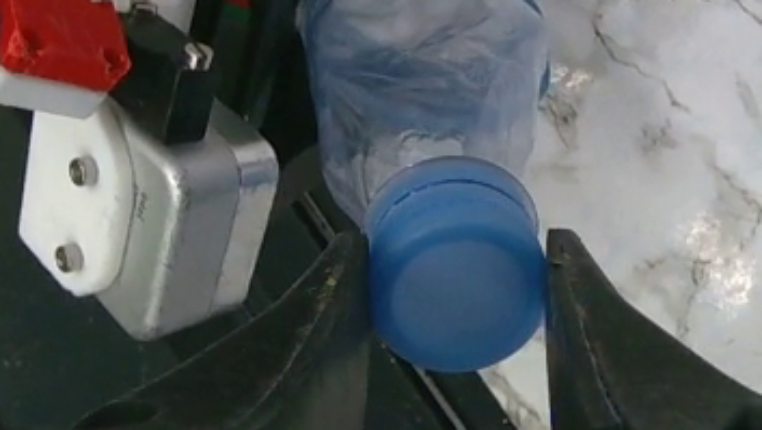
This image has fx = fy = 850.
(1) If a fog effect that thickens with distance were added to this image, which of the bottle at <426, 65> or the blue cap at <458, 266> would look more washed out?
Solution: The bottle
(2) If someone said the bottle at <426, 65> is nearer the camera than the blue cap at <458, 266>, would they be right or wrong?
Solution: Wrong
(3) Reading the picture as a north-up map, is the bottle at <426, 65> further north than the blue cap at <458, 266>?
Solution: Yes
